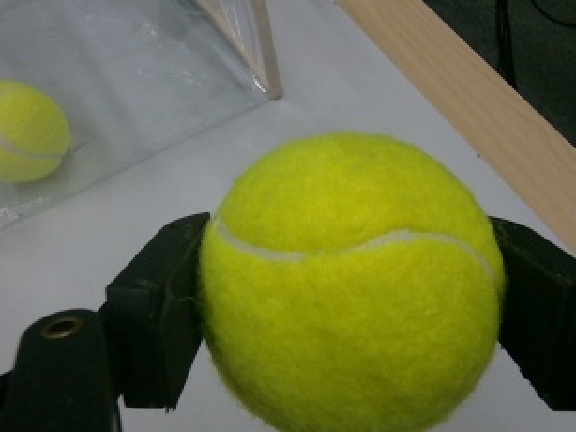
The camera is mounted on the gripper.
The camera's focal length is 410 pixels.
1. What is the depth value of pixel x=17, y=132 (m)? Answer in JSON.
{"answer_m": 0.261}
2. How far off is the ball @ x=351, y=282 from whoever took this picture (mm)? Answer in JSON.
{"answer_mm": 66}
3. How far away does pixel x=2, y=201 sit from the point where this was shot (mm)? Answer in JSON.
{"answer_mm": 299}
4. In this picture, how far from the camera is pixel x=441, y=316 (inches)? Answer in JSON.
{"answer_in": 2.6}
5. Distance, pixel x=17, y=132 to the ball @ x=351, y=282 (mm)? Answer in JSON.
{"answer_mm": 271}
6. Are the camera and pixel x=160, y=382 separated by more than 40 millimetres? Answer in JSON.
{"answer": true}
